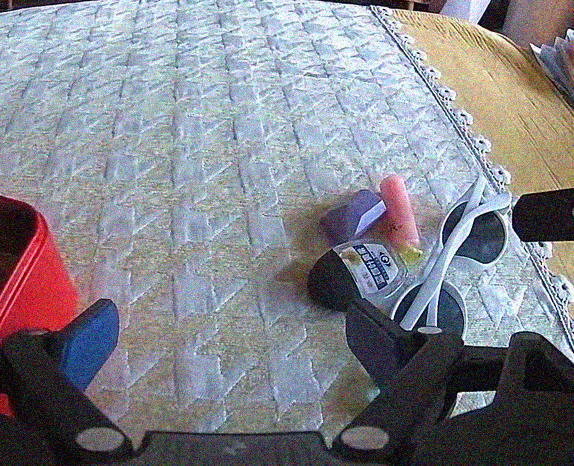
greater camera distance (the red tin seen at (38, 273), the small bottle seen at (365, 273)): the small bottle
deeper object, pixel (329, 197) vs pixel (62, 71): pixel (62, 71)
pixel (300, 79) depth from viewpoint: 14.3 inches
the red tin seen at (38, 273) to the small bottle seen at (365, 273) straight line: 6.1 inches
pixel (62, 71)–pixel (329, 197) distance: 9.9 inches
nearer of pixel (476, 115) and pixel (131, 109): pixel (131, 109)
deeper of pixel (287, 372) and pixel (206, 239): pixel (206, 239)
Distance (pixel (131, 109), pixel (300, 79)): 5.6 inches
